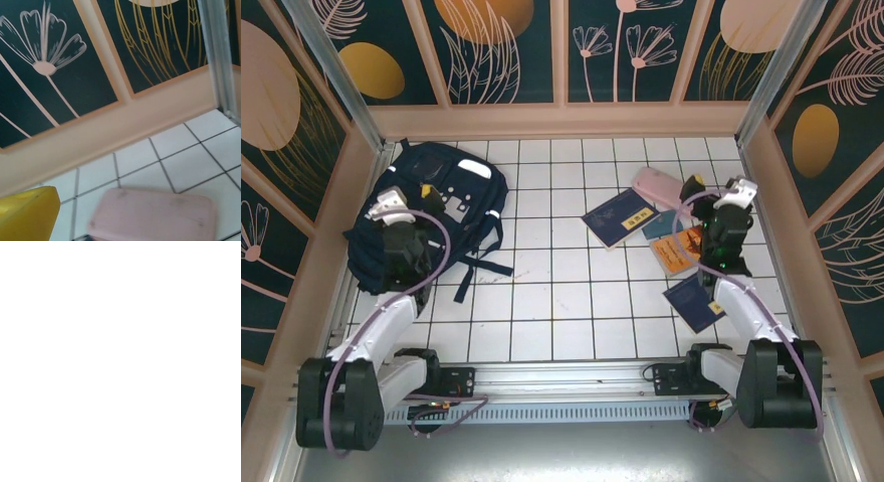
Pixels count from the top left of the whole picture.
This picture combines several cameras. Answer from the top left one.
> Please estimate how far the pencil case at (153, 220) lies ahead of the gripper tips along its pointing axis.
The gripper's remaining advance to be level with the pencil case at (153, 220) is 13.2 centimeters.
